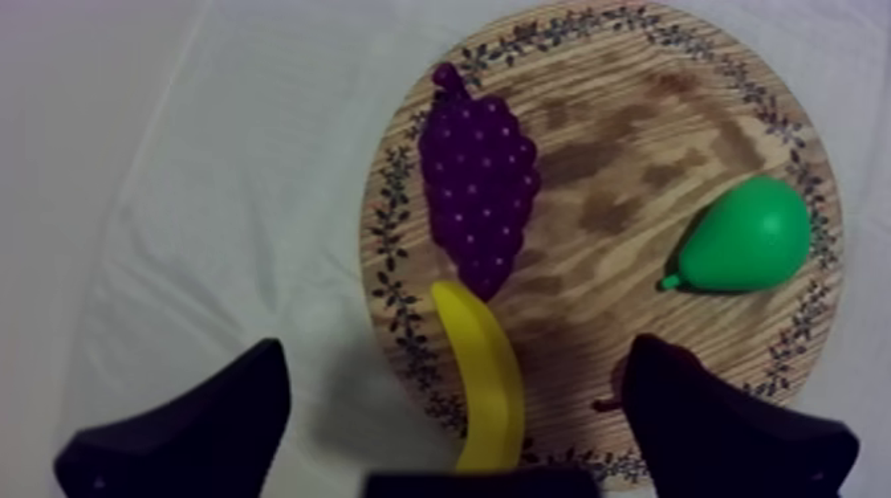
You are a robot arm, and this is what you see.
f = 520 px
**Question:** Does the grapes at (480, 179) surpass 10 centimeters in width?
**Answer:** No.

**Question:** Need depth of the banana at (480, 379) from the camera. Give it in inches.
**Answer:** Roughly 11.2 inches from the viewpoint.

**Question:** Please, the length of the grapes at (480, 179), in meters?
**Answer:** Around 0.119 meters, longest side.

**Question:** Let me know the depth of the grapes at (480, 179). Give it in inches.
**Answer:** The depth is 11.0 inches.

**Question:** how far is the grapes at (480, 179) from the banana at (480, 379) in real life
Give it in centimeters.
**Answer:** Approximately 11.2 centimeters.

